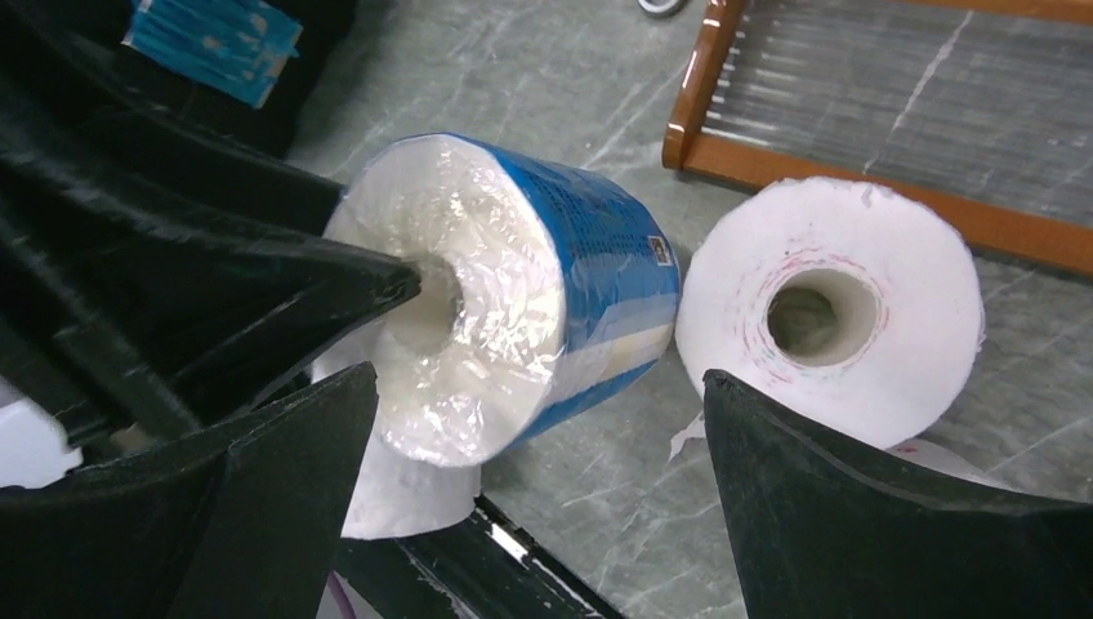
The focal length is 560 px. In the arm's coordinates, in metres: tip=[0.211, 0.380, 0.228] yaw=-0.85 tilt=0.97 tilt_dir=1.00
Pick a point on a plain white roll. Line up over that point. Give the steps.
Plain white roll: pixel (833, 254)
Spot straight below the gripper: (554, 373)
Offset right in the image ≈ 0.080 m
Offset up in the image ≈ 0.043 m
Image right, in the arm's axes = (cos(yaw), sin(yaw)) = (cos(-0.85), sin(-0.85)) = (0.660, -0.751)
Image up, in the arm's axes = (-sin(yaw), cos(yaw)) = (0.751, 0.660)
Move = offset right × image right + offset up × image up = 0.080 × (0.660, -0.751) + 0.043 × (0.751, 0.660) = (0.085, -0.032) m
Goal = tip + move = (0.211, 0.380) + (0.085, -0.032) = (0.296, 0.348) m
Length of the move = √(0.085² + (-0.032)²) = 0.091 m
Already lined up (within 0.02 m)? 0.091 ≥ 0.02, so no
